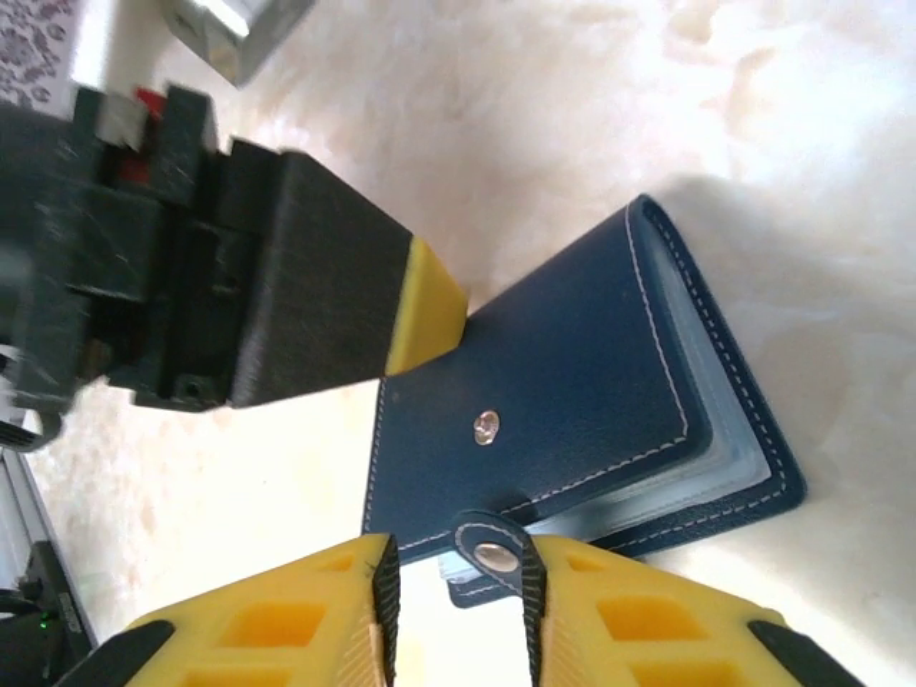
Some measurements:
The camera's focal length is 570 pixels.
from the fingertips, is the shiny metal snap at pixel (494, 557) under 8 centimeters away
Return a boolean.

True

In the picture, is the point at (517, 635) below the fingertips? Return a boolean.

True

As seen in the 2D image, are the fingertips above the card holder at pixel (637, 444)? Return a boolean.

False

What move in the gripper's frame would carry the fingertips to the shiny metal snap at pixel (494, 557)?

Right: 0.8 centimeters, down: 2.4 centimeters, forward: 2.4 centimeters

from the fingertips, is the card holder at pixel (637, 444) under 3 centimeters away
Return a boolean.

False

